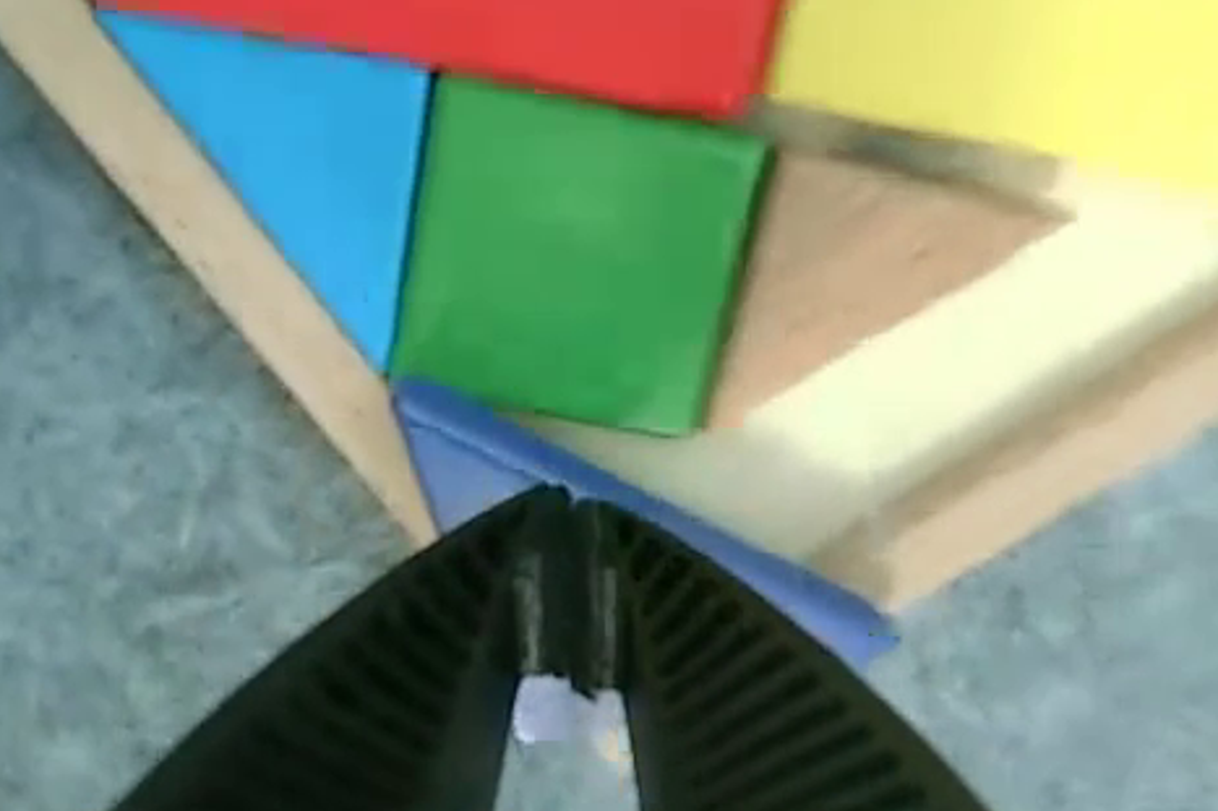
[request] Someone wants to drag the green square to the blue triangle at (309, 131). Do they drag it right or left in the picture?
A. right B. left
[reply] B
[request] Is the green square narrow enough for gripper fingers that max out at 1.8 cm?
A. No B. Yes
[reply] A
